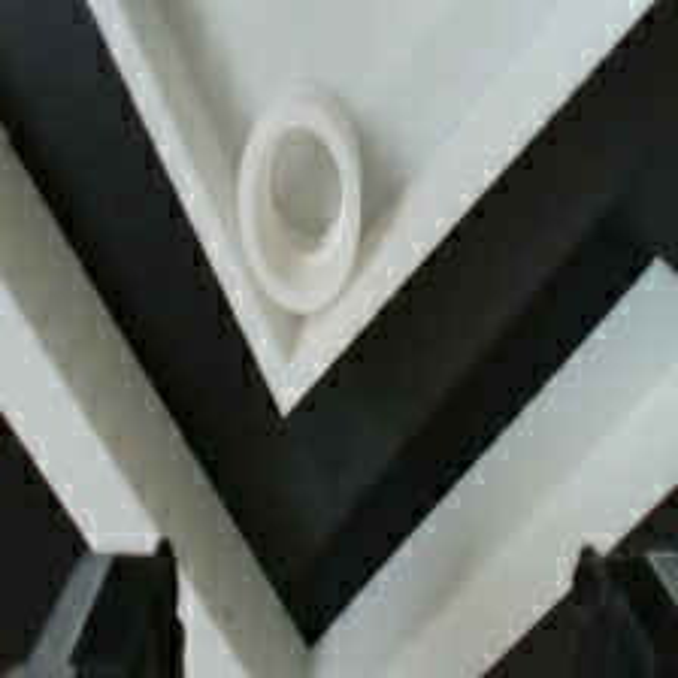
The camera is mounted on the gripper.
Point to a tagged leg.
not in view
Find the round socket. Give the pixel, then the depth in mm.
304,207, 155 millimeters
